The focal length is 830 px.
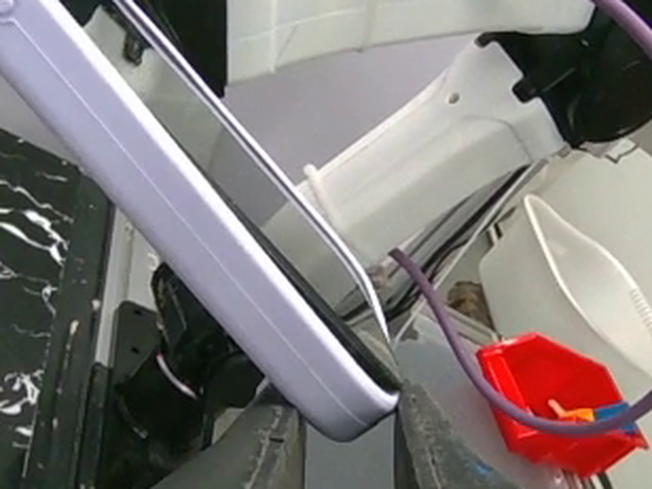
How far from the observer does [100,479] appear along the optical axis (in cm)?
50.8

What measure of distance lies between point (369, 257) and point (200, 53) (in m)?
0.190

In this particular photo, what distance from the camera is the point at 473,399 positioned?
875 millimetres

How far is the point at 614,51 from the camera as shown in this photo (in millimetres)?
394

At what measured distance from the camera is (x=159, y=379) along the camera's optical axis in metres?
0.528

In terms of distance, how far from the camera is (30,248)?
618 mm

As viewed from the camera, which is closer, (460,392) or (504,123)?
(504,123)

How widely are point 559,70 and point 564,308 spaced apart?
73.7cm

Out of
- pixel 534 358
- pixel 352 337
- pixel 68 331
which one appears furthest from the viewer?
pixel 534 358

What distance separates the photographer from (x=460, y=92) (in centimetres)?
44.6

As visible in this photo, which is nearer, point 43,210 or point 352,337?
point 352,337

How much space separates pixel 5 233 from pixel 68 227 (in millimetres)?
60

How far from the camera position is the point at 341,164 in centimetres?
47.0

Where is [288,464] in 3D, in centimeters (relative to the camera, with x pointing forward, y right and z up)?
(11.2, -0.5, -3.0)

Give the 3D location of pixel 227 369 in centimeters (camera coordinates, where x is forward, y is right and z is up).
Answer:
(48.5, -5.7, -7.3)

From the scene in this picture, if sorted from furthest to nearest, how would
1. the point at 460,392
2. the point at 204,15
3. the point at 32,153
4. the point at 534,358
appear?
the point at 534,358, the point at 460,392, the point at 32,153, the point at 204,15

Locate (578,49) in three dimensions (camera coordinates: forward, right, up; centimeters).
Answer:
(40.9, 12.5, 9.5)

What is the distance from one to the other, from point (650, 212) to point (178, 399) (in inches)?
95.09

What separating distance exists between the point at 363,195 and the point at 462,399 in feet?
1.518

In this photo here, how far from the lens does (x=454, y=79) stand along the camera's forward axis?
0.451m

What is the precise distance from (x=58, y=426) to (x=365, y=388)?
0.449 meters

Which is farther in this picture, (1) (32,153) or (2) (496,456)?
(2) (496,456)

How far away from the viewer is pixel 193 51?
31.7cm
